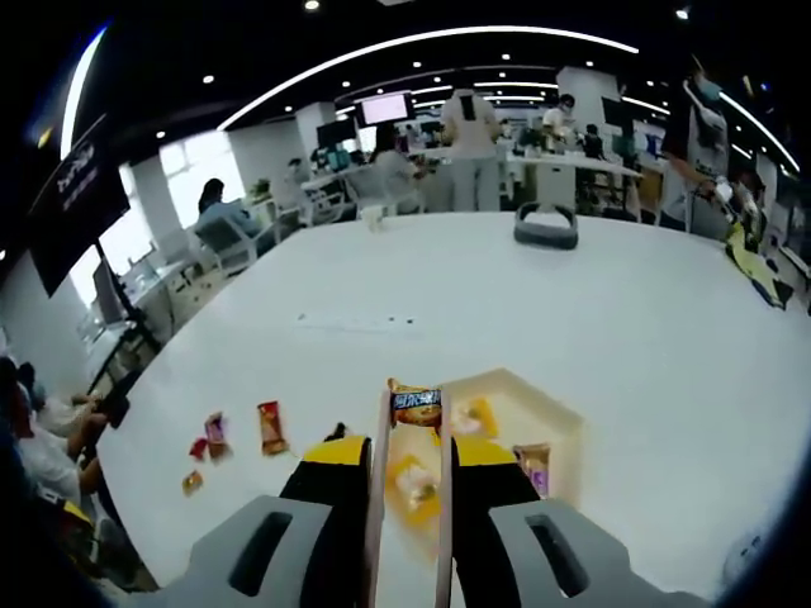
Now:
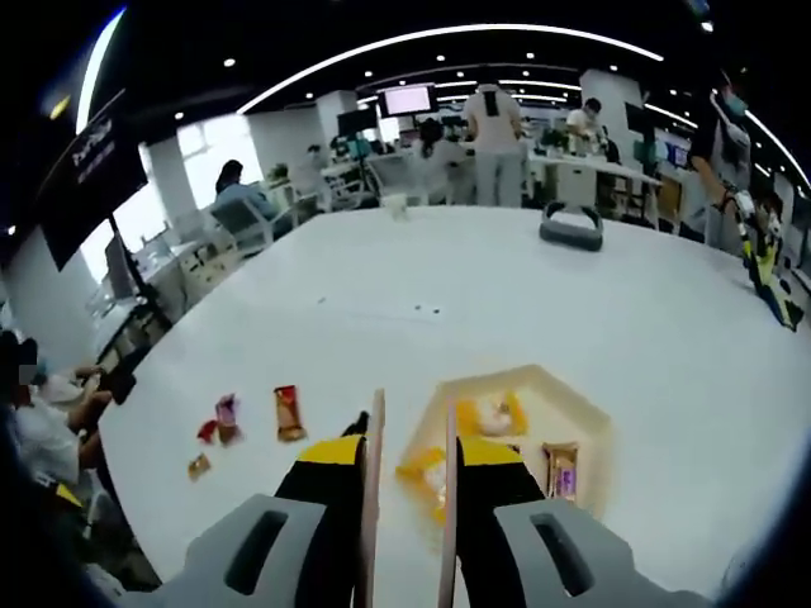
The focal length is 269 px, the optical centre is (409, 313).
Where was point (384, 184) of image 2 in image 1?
[361, 196]
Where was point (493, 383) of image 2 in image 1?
[462, 389]
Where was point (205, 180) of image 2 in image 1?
[188, 199]
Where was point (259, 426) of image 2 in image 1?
[245, 441]
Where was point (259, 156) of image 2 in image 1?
[241, 172]
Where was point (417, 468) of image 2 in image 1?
[392, 473]
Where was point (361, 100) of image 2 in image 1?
[340, 111]
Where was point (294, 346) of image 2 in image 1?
[276, 363]
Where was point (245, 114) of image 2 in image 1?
[225, 130]
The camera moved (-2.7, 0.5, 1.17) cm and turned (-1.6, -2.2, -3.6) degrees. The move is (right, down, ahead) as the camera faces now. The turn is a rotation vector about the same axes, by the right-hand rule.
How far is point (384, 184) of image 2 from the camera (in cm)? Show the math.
Match in image 1: (361, 196)
Lens distortion: too large to triangulate
Depth ≈ 197.0 cm
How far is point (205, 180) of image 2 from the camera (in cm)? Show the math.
Match in image 1: (188, 199)
Lens distortion: too large to triangulate
Depth ≈ 323.6 cm
